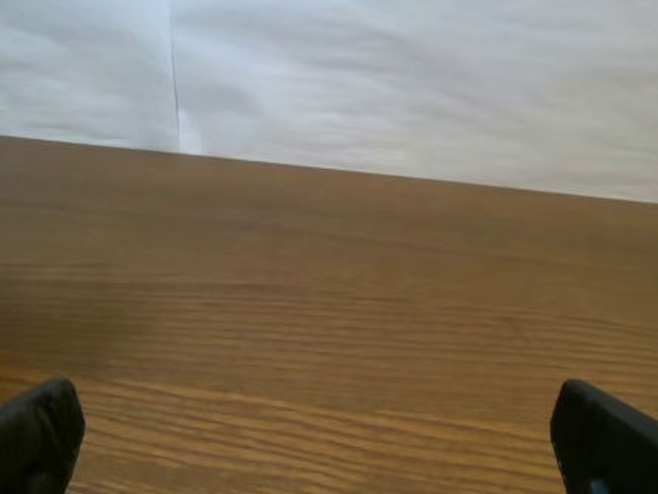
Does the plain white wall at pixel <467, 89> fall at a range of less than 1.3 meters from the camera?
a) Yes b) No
a)

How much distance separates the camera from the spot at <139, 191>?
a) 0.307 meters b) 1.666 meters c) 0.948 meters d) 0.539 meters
d)

